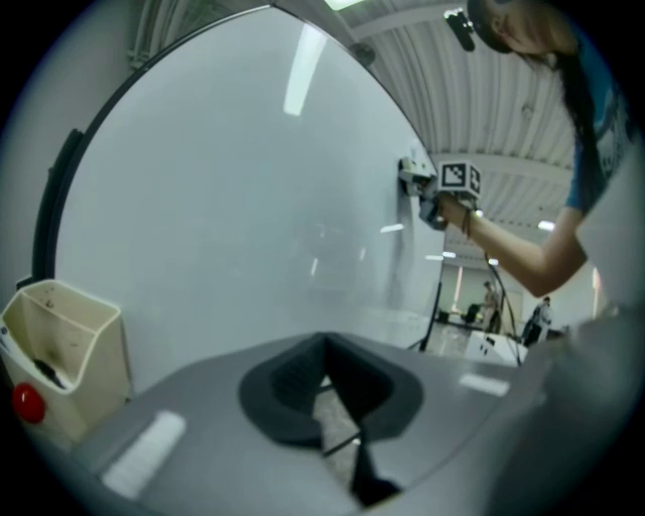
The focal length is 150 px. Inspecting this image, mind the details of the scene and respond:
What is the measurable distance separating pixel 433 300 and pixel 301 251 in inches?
32.29

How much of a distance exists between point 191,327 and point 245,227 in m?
0.131

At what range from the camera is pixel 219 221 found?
14.5 centimetres

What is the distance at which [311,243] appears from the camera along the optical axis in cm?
21.8

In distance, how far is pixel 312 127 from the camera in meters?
0.203

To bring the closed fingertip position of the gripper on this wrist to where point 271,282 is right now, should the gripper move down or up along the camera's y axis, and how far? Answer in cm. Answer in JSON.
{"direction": "up", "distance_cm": 2.2}

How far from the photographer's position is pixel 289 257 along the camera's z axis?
0.199m

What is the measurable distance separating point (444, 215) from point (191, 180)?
45.0 centimetres

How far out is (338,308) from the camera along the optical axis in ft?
0.847

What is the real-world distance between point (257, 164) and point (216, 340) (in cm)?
22.0

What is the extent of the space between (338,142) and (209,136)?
20.6 cm

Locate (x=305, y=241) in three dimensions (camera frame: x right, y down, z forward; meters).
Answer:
(-0.027, -0.024, 0.212)

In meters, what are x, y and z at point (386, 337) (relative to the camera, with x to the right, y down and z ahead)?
(0.174, 0.223, 0.383)

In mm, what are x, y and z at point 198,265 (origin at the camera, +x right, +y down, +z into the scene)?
(-135, 8, 135)

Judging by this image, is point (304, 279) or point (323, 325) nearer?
point (304, 279)

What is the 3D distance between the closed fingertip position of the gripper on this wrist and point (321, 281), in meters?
0.125

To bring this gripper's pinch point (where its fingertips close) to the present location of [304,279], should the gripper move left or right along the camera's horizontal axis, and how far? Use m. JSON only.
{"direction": "left", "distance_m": 0.036}

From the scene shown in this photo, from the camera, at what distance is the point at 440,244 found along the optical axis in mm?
692

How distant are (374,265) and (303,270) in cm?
16.7

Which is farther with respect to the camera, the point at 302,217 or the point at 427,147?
the point at 427,147

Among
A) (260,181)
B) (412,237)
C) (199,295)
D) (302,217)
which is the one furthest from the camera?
(412,237)

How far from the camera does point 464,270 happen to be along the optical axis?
4.161m

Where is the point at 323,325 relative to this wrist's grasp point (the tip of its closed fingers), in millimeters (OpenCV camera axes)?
(-11, 58, 131)

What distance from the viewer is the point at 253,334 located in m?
0.174

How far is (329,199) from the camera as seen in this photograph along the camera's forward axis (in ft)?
0.757

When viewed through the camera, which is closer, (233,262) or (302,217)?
(233,262)

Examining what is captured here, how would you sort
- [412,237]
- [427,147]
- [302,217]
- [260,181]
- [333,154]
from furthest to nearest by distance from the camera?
[427,147] → [412,237] → [333,154] → [302,217] → [260,181]
